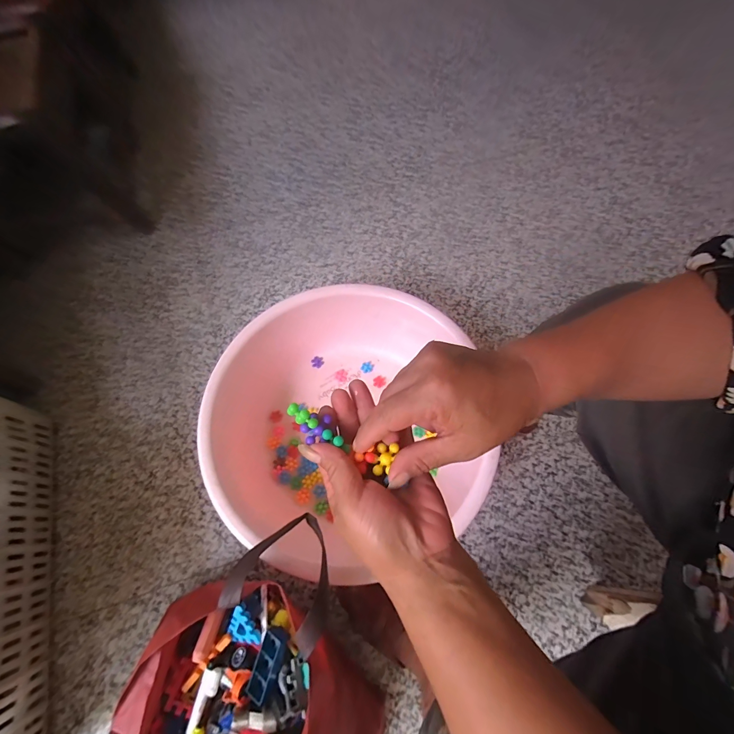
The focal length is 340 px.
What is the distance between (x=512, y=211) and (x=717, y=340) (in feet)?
2.750

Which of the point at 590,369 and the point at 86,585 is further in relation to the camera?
the point at 86,585

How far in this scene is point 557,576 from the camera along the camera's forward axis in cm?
62.7

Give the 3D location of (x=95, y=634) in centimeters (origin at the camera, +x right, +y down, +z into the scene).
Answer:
(-48.6, 47.9, 60.6)

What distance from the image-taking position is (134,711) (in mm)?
373

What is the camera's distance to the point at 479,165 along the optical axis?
3.356ft

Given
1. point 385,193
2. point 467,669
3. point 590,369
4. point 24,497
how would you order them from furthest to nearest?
1. point 385,193
2. point 24,497
3. point 590,369
4. point 467,669

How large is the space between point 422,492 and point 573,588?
1.964 ft

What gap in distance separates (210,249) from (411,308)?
0.619m

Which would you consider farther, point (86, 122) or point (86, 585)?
point (86, 122)

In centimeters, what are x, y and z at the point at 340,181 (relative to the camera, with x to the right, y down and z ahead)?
(-7.8, -55.4, 101.1)

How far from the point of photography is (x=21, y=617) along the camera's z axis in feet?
1.765

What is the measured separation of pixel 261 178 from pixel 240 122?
0.957 ft

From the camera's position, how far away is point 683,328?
0.784 ft

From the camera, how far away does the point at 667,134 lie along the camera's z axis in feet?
3.416

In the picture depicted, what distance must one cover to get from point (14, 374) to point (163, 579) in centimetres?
58.6

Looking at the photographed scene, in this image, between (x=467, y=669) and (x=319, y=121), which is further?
(x=319, y=121)

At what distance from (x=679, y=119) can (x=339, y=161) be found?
3.529ft

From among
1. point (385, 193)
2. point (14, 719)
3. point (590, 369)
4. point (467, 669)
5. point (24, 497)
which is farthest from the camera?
point (385, 193)

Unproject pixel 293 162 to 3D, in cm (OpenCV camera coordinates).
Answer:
(-22.9, -63.4, 105.2)

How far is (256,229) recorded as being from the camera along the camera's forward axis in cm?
95.1

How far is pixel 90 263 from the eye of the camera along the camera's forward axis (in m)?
0.927

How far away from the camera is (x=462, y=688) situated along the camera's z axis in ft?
0.618
